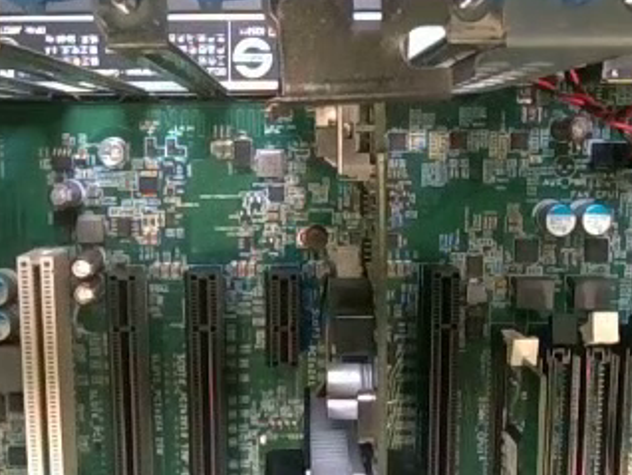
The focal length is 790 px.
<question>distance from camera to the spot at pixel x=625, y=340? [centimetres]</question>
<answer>20.1</answer>
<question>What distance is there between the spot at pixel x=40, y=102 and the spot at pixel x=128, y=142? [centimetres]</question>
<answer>2.5</answer>
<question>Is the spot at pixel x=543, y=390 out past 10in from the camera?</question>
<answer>No</answer>
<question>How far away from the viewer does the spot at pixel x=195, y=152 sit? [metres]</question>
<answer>0.202</answer>
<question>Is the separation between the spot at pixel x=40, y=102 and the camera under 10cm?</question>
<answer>No</answer>
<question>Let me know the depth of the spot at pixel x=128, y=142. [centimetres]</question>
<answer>20.1</answer>
